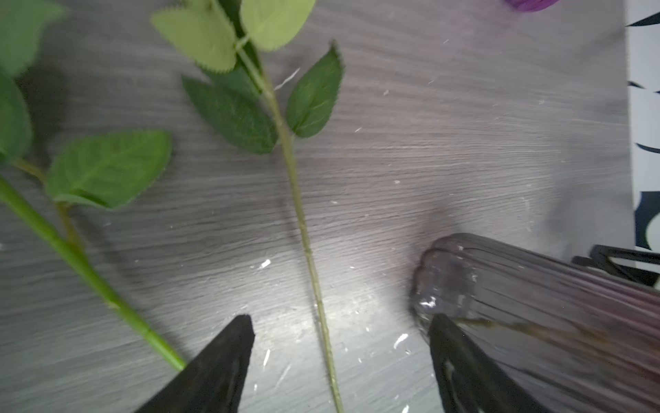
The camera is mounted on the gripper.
Operator: For which would a laser rangefinder at the camera measure a longer light flight time: the thicker leafy stem near (x=71, y=250) or the thin stem near (x=307, y=232)?
Robot: The thin stem
Operator: If the thicker leafy stem near (x=71, y=250) rolls and bumps the thin stem near (x=307, y=232), does the thin stem near (x=307, y=232) get pushed left or right as the camera sees it?
Robot: Right
Operator: To drag a cursor across this photo from the thicker leafy stem near (x=71, y=250) to the thin stem near (x=307, y=232), which way would you move the mouse, right or left?
Robot: Right
